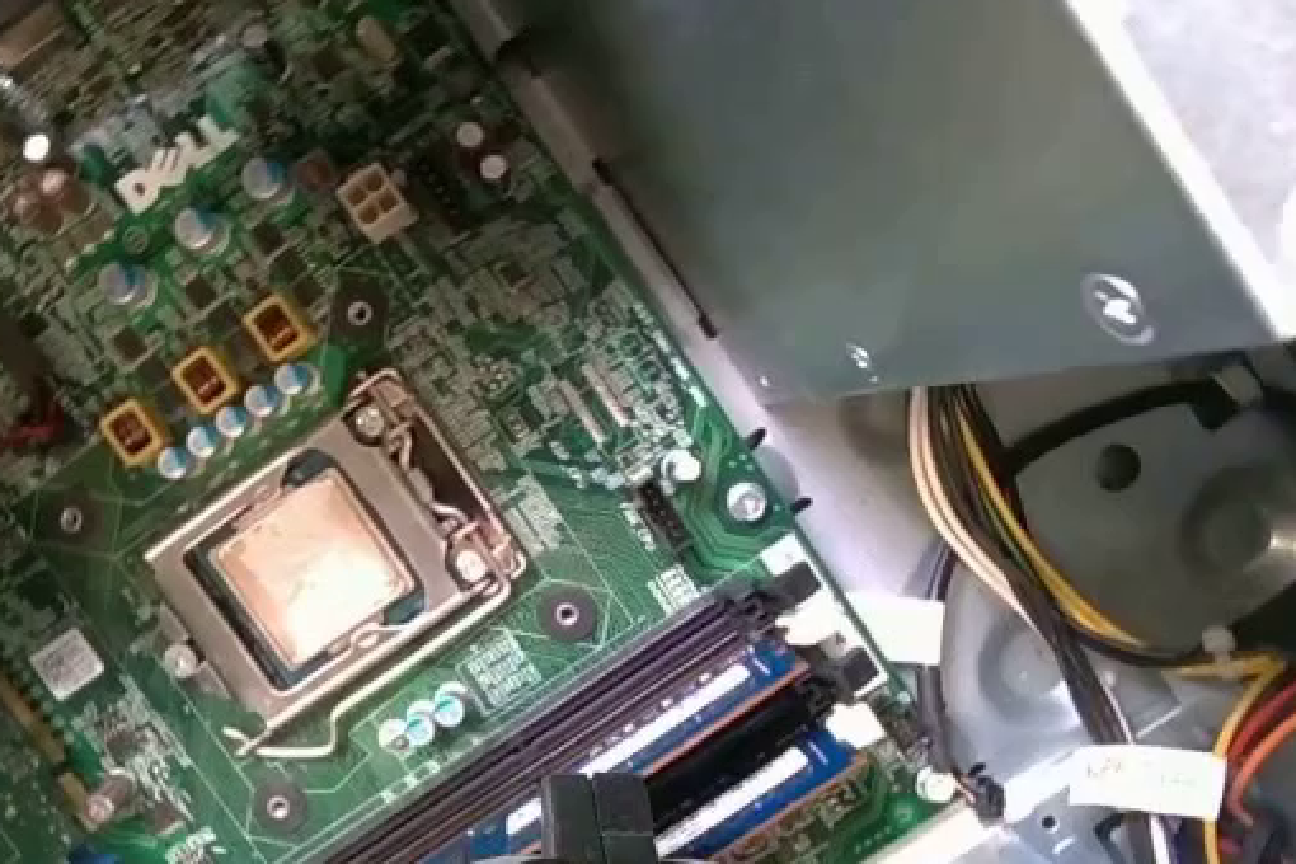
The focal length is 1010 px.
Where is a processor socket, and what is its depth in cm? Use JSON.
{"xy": [362, 547], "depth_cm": 20.5}
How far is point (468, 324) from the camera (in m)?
0.205
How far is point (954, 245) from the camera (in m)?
0.095
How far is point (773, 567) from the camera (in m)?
0.209
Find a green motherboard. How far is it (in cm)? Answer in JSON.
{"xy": [265, 438], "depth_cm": 20.6}
